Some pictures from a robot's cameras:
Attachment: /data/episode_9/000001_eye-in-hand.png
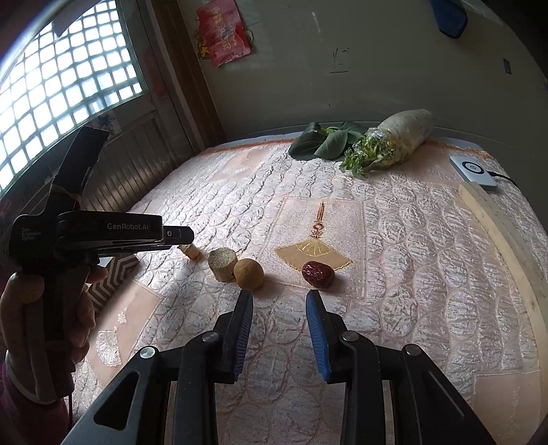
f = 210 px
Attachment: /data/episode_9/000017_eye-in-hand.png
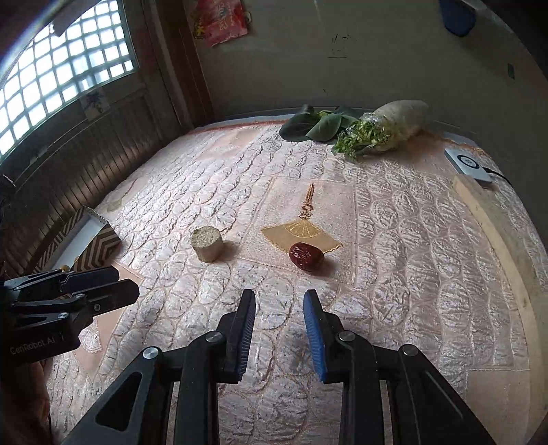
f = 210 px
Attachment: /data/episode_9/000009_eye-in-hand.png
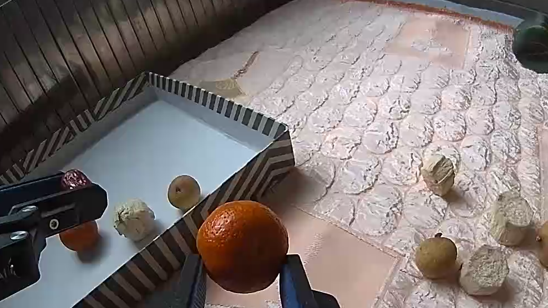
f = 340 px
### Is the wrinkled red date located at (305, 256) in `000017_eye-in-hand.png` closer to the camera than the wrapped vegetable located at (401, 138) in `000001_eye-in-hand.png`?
Yep

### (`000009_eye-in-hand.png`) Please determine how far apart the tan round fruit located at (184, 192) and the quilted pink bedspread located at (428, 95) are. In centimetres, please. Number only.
24.2

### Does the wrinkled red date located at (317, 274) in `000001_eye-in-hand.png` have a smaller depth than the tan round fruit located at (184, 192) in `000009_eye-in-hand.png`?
Yep

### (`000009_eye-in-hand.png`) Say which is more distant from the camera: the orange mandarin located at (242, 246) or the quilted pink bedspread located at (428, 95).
quilted pink bedspread

